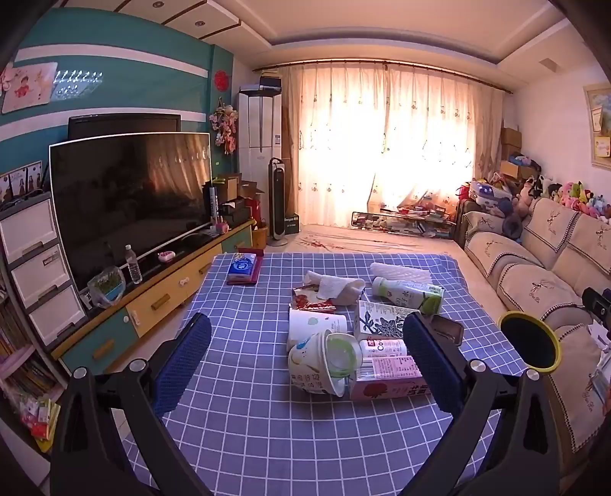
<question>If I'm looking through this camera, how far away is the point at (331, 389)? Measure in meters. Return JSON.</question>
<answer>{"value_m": 0.23}</answer>
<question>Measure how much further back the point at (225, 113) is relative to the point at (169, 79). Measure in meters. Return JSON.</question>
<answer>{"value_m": 0.71}</answer>
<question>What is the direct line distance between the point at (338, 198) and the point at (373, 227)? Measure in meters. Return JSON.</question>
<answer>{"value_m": 0.61}</answer>
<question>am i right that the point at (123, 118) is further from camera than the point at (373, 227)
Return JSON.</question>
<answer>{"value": false}</answer>
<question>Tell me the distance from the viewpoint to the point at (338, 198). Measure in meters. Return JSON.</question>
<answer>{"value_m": 2.92}</answer>
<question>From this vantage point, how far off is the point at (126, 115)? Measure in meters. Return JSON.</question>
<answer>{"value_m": 1.05}</answer>
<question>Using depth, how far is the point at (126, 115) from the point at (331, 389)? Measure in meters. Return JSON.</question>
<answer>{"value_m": 1.83}</answer>
